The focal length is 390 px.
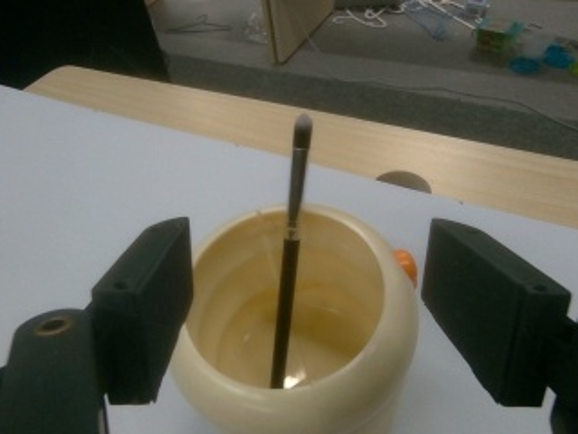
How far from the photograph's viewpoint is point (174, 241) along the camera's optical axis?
0.287ft

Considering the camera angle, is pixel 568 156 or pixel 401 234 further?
pixel 568 156

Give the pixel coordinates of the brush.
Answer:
[293,245]

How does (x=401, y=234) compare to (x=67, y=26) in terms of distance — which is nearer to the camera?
(x=401, y=234)

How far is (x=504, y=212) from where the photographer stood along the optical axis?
29.4 centimetres

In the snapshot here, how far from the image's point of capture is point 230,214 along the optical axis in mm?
316

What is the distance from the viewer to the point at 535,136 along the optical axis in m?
1.38

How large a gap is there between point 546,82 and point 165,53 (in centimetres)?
174.5

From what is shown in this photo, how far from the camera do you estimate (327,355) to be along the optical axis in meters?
0.23

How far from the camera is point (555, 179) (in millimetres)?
339

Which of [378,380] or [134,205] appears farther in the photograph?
[134,205]

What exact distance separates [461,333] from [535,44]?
2.10 metres

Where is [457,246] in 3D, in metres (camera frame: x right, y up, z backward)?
(0.038, -0.007, -0.090)

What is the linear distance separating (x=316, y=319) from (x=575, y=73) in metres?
1.85

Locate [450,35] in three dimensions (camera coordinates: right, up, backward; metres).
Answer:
(0.757, 0.852, -1.869)

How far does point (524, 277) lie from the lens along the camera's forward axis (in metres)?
0.07

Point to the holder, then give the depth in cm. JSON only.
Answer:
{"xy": [300, 360], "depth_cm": 22.9}

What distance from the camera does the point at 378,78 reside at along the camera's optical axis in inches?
66.66

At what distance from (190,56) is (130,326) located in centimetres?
212.1
